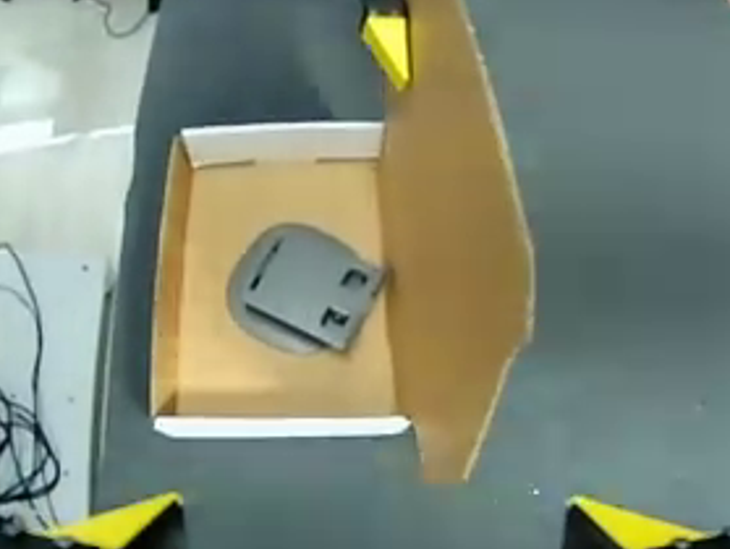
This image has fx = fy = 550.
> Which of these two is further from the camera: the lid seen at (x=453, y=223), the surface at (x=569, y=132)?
The surface at (x=569, y=132)
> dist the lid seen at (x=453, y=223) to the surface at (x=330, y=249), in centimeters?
15.3 centimeters
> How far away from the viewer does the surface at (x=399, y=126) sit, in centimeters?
31.0 centimeters
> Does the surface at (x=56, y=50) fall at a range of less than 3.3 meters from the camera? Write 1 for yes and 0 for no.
1
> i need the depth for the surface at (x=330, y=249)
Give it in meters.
0.352 meters
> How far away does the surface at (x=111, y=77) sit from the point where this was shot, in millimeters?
1365 millimeters
